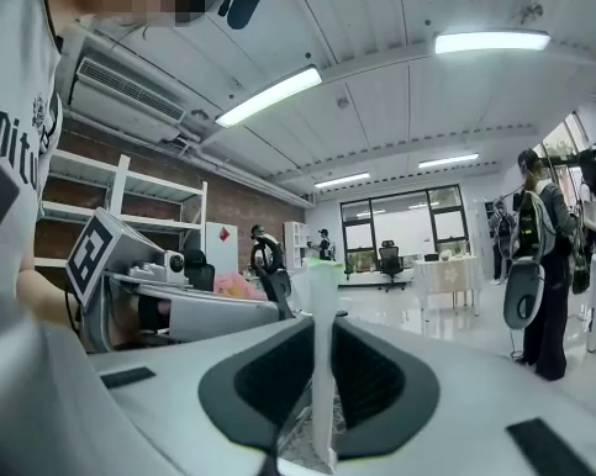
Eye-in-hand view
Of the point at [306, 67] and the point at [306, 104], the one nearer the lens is the point at [306, 67].
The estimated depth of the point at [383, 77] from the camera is 1.4 m.
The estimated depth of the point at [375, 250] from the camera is 4.3 m.
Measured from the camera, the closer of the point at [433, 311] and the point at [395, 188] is the point at [433, 311].
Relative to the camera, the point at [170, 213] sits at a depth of 2.2 m.
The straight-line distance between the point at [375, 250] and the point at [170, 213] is 4.1 m.
